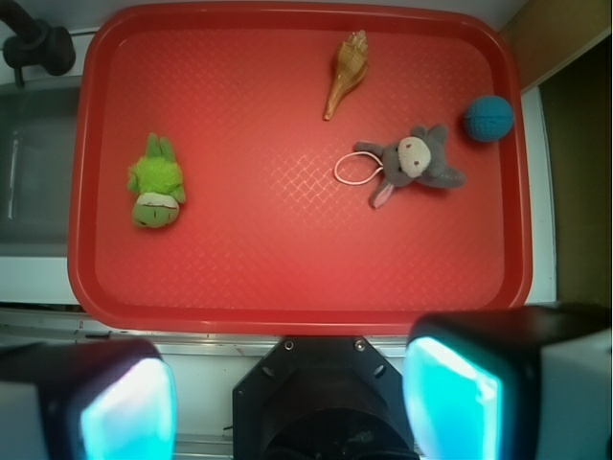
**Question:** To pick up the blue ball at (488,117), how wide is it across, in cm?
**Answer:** 4.3 cm.

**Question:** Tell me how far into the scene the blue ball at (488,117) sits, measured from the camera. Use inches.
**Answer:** 11.0 in.

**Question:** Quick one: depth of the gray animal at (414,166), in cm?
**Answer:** 26.5 cm.

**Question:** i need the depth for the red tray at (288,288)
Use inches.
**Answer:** 11.4 in.

